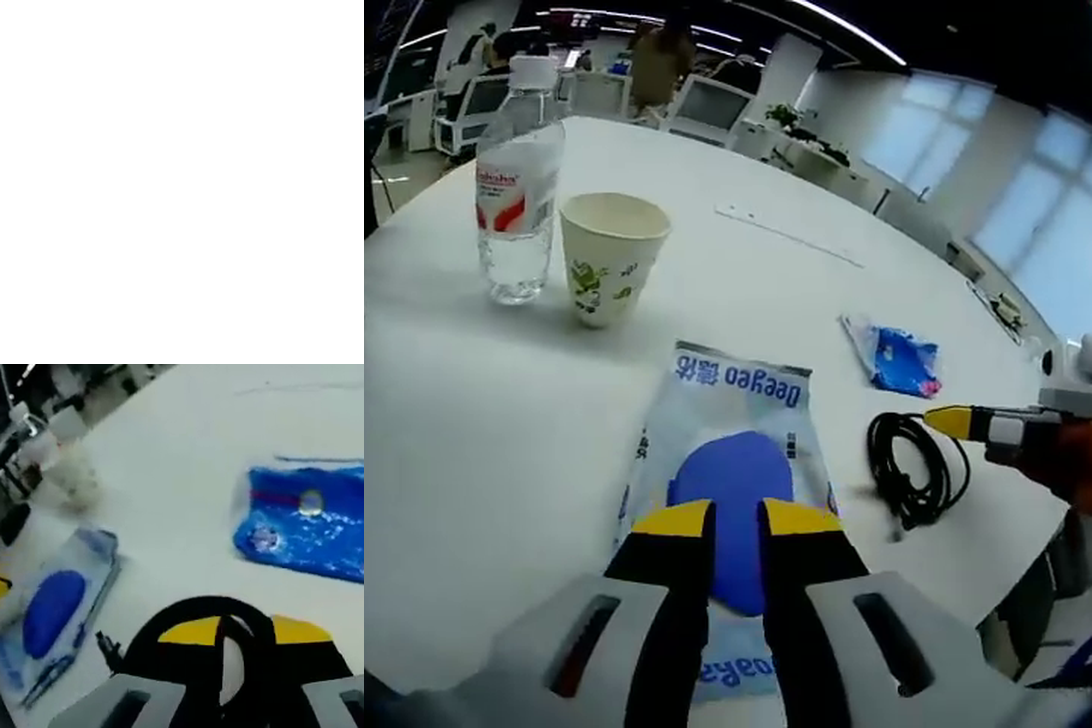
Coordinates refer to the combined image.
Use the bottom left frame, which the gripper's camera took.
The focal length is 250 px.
What is the direct line distance between the spot at pixel (89,517) and the spot at pixel (62,446), in centimetres?
11.8 cm
Report the depth value at the spot at pixel (122,579). I need it in centimetres.
22.6 cm
Check: the spot at pixel (53,393) nearer than 700 cm to camera? Return a boolean.
true
Report the point-to-point distance between the spot at pixel (359,474) and the spot at pixel (53,393). I need it in centimetres.
499.5 cm
